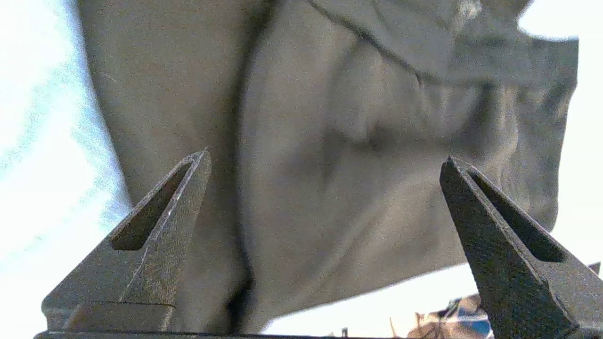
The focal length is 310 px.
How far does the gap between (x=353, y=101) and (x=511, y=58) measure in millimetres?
230

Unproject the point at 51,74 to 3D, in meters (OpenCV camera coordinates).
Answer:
(-0.146, -0.057, 0.186)

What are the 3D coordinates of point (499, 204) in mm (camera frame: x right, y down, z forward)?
(63, 10, 98)

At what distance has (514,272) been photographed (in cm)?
8.2

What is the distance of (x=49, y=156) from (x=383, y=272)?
0.885 feet

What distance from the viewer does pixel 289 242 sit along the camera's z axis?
0.739 feet

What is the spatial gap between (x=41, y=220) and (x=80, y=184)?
28 mm

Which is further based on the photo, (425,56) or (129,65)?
(425,56)

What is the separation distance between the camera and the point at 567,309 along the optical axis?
0.223ft

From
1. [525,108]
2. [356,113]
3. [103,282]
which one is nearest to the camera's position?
[103,282]

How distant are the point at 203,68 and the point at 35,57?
0.302 feet

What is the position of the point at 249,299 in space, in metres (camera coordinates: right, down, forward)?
(-0.035, 0.088, 0.217)

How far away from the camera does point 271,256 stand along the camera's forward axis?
0.220m

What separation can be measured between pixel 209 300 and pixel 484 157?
0.285 m

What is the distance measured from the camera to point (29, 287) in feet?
0.613

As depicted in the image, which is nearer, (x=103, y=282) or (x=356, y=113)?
(x=103, y=282)

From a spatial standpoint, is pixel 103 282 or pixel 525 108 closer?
pixel 103 282

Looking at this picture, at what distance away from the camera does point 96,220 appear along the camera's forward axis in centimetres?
20.0

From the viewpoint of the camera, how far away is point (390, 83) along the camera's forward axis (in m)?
0.282

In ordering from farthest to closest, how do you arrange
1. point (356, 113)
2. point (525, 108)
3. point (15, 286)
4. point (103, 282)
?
point (525, 108), point (356, 113), point (15, 286), point (103, 282)

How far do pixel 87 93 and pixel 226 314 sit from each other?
167 millimetres

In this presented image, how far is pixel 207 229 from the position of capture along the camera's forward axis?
20.9cm

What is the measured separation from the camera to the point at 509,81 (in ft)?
1.153
